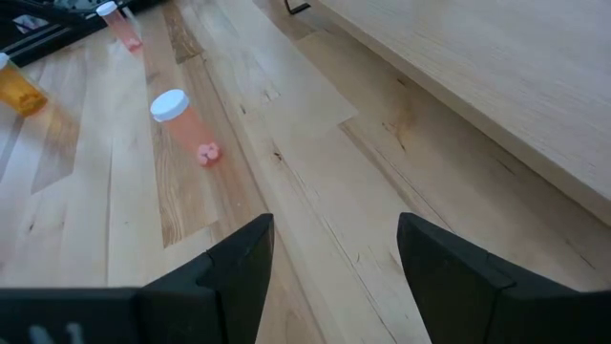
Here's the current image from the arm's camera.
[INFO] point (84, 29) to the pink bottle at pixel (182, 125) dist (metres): 0.52
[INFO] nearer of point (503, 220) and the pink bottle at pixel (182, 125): point (503, 220)
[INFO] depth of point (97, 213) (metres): 0.26
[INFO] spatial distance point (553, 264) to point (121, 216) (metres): 0.29
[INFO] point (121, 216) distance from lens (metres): 0.25
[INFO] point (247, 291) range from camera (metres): 0.08
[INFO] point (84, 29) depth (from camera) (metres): 0.57
